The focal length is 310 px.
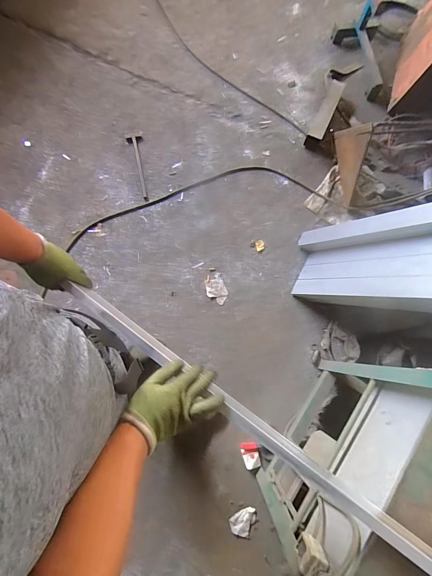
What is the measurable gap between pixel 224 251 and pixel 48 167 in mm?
976

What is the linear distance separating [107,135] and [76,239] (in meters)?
0.563

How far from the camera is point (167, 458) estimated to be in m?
1.273

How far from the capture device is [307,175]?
1454 mm

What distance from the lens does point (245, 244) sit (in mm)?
1445

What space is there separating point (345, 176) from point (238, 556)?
1629 mm

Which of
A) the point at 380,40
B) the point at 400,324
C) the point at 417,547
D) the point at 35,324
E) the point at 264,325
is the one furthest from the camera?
the point at 380,40

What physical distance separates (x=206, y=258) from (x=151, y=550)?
3.951 ft

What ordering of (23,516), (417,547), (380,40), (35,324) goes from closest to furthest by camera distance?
(23,516) → (35,324) → (417,547) → (380,40)

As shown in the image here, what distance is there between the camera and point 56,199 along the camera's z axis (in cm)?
150.4

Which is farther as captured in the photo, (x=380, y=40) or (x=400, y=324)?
(x=380, y=40)

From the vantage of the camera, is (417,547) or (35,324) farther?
(417,547)

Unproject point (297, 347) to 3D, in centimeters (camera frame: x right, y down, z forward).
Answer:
(35.6, 26.0, 134.3)

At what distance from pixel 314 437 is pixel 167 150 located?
4.609 ft

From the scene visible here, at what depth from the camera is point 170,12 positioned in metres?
1.565

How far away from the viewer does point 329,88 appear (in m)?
1.425

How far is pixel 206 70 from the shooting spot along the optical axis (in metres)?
1.576

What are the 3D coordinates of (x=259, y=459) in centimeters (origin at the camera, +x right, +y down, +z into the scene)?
(17.6, 70.3, 125.9)

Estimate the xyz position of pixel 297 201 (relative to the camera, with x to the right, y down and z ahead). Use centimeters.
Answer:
(38.3, -41.1, 145.6)

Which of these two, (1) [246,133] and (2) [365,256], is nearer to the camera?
(2) [365,256]

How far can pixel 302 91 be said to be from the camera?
4.920 feet

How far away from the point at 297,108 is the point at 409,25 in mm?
671

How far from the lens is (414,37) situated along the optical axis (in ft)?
4.592
